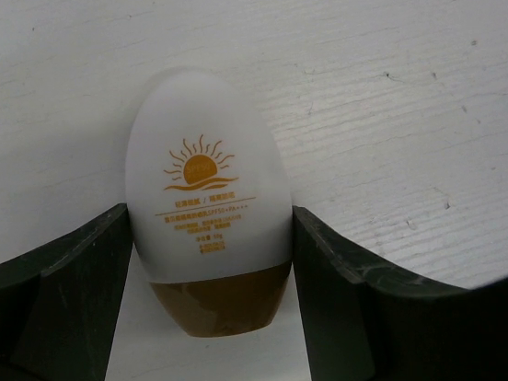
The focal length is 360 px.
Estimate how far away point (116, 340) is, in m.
0.16
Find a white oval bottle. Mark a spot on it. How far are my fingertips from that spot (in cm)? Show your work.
Where the fingertips would meet: pixel (211, 214), depth ≈ 14.9 cm
White oval bottle: pixel (209, 202), depth ≈ 12.3 cm
Ahead = object depth - fingertip depth = 12.3 - 14.9 = -2.6 cm
Right of the fingertips ≈ 0.0 cm
Down from the fingertips ≈ -0.7 cm
Straight-line distance = sqrt(ahead^2 + right^2 + down^2) = sqrt((-2.6)^2 + 0.0^2 + (-0.7)^2) = 2.7 cm
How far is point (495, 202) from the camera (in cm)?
14.9
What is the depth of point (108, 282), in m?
0.12
